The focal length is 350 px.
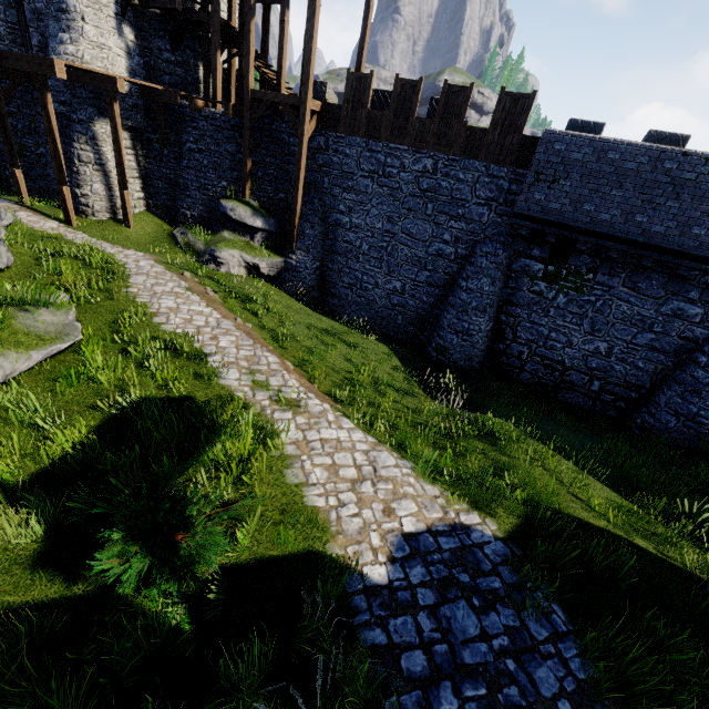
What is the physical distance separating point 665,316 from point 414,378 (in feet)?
28.7

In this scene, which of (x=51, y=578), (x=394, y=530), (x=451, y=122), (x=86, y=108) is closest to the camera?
(x=51, y=578)

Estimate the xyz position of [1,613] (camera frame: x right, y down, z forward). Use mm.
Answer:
(-3314, 2430, 3330)

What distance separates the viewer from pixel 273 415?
7141mm

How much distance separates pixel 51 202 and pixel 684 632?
2730 cm

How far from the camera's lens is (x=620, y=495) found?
25.6 ft

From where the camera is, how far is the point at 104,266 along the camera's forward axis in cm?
1159

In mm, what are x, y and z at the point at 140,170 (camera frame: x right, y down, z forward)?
(-10951, -9423, 18109)

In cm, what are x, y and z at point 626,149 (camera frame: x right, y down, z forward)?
(822, -621, 1072)

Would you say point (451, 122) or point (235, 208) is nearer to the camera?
point (451, 122)

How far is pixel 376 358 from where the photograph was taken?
13.9 metres

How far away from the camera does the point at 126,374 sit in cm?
728

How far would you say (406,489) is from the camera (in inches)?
243

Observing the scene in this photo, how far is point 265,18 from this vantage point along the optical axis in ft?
55.8

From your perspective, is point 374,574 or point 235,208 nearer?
point 374,574

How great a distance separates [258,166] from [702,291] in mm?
18030

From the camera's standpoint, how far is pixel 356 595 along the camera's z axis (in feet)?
14.7

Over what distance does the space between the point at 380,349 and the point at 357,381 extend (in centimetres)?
422

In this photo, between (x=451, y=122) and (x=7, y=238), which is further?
(x=451, y=122)

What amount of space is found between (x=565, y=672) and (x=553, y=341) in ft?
39.6

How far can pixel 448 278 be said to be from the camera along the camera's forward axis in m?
15.1

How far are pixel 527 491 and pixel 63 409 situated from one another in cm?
832

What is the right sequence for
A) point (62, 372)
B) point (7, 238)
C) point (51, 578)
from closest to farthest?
point (51, 578) → point (62, 372) → point (7, 238)
